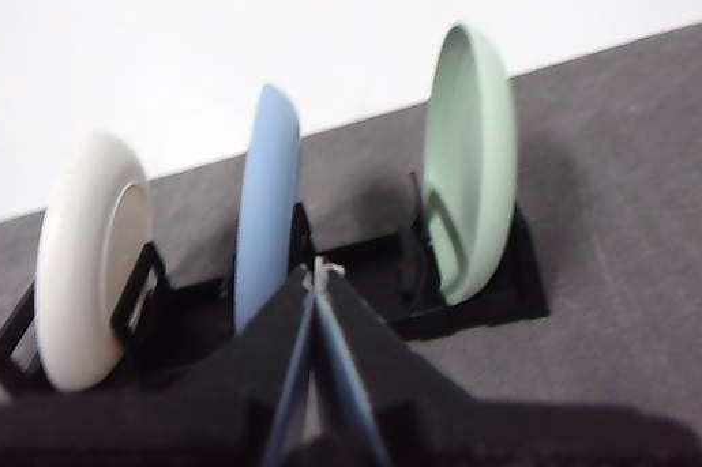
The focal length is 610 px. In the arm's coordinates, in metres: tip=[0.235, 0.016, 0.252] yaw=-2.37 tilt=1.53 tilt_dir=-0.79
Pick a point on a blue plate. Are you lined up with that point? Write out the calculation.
Blue plate: pixel (270, 189)
Going straight down, the gripper lands: below the image
Offset right in the image ≈ -0.055 m
Offset up in the image ≈ 0.233 m
Image right, in the arm's axes = (cos(yaw), sin(yaw)) = (cos(-2.37), sin(-2.37)) = (-0.717, -0.697)
Image up, in the arm's axes = (-sin(yaw), cos(yaw)) = (0.697, -0.717)
Move = offset right × image right + offset up × image up = -0.055 × (-0.717, -0.697) + 0.233 × (0.697, -0.717) = (0.202, -0.129) m
Target = tip + move = (0.235, 0.016) + (0.202, -0.129) = (0.437, -0.113) m
Length of the move = √(0.202² + (-0.129)²) = 0.240 m
Lined up (within 0.02 m)? 0.240 ≥ 0.02, so no
